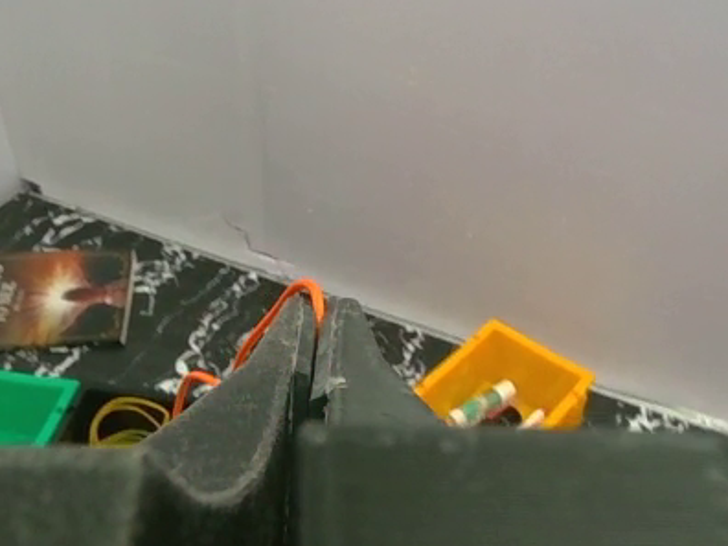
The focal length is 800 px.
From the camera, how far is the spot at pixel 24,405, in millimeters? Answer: 743 mm
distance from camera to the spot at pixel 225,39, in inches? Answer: 33.3 in
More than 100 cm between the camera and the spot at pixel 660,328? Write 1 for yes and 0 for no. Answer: 0
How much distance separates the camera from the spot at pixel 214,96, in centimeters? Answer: 89.5 cm
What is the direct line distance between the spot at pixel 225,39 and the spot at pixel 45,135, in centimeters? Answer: 35.1 cm
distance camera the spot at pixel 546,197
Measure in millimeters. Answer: 789 mm
